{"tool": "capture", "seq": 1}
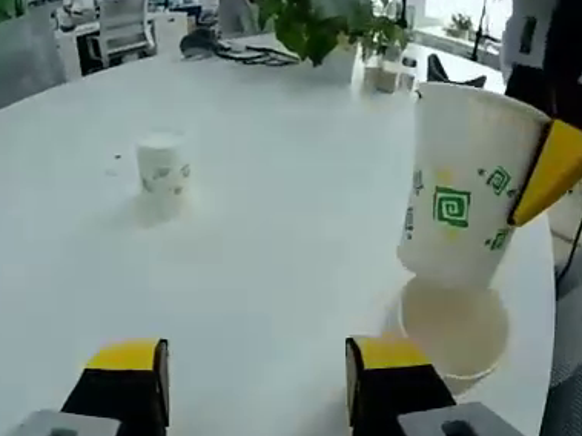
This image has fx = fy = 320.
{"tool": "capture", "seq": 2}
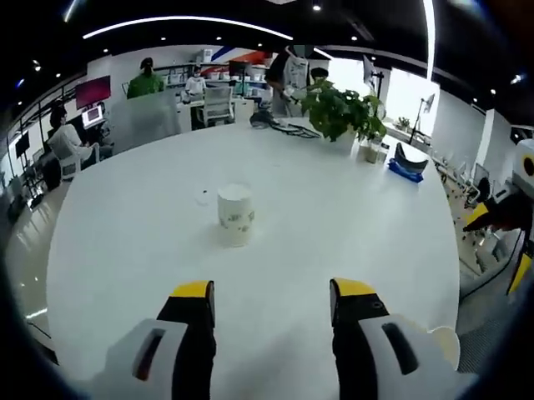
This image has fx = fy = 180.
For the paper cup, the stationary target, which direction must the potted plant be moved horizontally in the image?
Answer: Left.
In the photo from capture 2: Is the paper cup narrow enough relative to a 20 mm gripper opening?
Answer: No.
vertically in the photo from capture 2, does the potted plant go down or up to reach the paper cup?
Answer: Down.
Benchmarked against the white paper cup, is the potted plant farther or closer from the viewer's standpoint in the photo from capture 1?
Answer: Farther.
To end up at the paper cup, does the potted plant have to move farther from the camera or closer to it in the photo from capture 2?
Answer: Closer.
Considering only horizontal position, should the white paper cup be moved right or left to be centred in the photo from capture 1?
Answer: Right.
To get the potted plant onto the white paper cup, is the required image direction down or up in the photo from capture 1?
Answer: Down.
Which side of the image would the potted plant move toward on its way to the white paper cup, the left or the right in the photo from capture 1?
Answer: Left.
